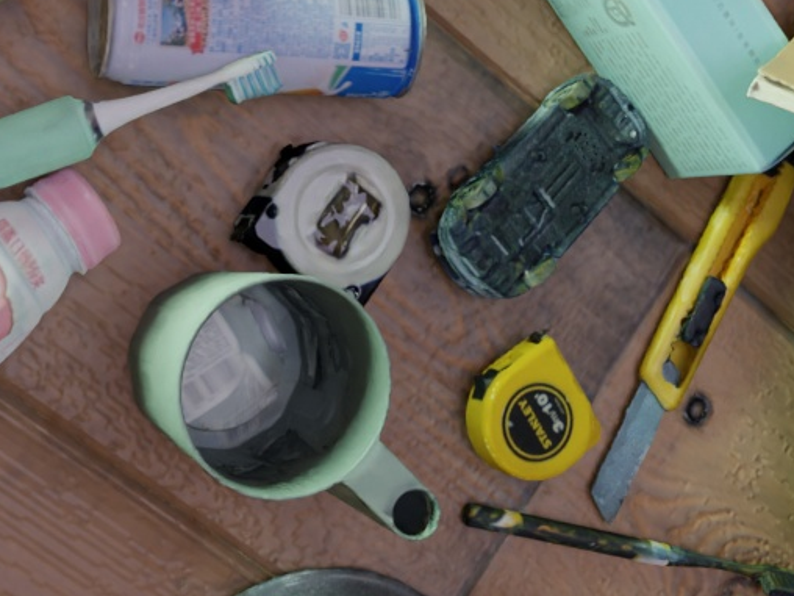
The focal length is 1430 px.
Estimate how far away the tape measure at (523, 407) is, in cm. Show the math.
Endpoints: (493, 359), (560, 475)
True size ≈ 6.1 cm
Size in pixels = √((560 − 493)² + (475 − 359)²) = 134 px
Distance = focal length × true size / size in pixels = 1430 × 6.1 / 134 = 65.1 cm
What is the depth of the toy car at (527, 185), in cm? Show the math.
Endpoints: (453, 281), (631, 103)
True size ≈ 11.5 cm
Size in pixels = √((631 − 453)² + (281 − 103)²) = 252 px
Distance = focal length × true size / size in pixels = 1430 × 11.5 / 252 = 65.3 cm
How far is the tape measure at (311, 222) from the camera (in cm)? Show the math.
Endpoints: (268, 171), (400, 255)
True size ≈ 6.7 cm
Size in pixels = √((400 − 268)² + (255 − 171)²) = 156 px
Distance = focal length × true size / size in pixels = 1430 × 6.7 / 156 = 61.4 cm
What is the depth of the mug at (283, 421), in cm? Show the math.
Endpoints: (139, 407), (423, 484)
True size ≈ 11.8 cm
Size in pixels = √((423 − 139)² + (484 − 407)²) = 294 px
Distance = focal length × true size / size in pixels = 1430 × 11.8 / 294 = 57.4 cm
